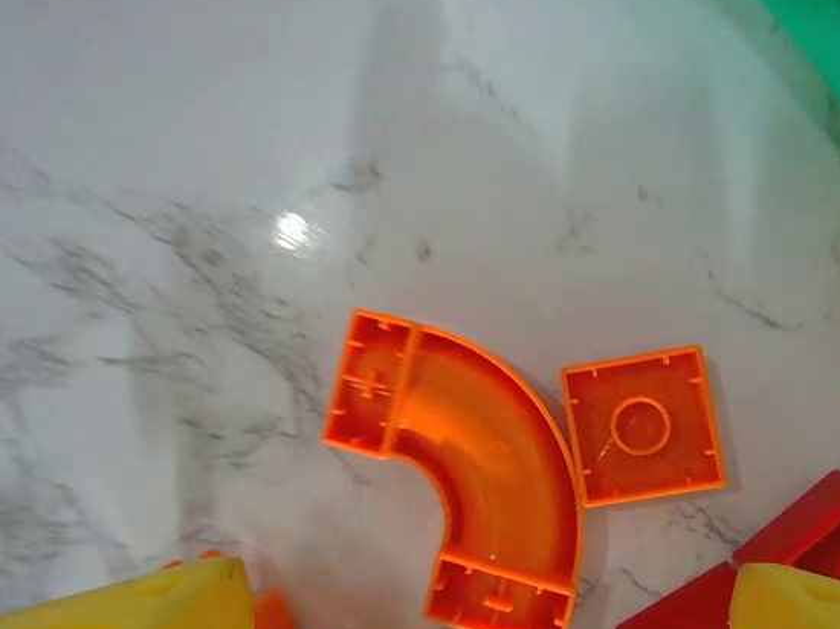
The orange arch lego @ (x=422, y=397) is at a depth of 13.7 centimetres.
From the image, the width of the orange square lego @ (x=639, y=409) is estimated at 3.1 centimetres.
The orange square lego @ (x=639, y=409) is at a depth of 13.6 centimetres.
